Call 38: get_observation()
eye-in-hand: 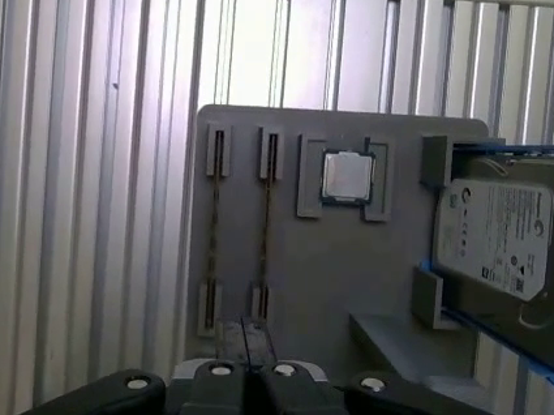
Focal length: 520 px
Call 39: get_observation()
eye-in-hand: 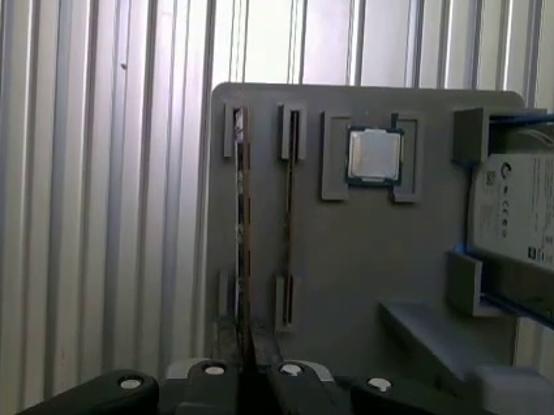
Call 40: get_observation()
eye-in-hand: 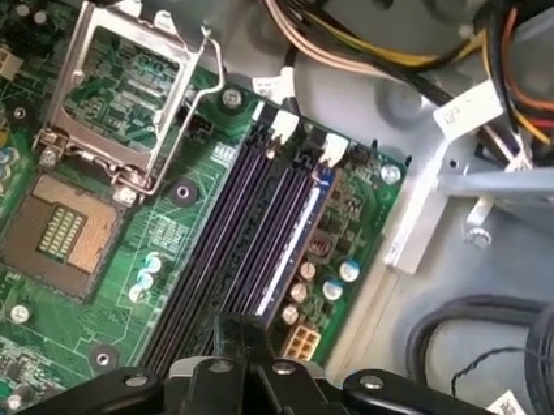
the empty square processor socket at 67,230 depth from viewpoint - 8.3in.
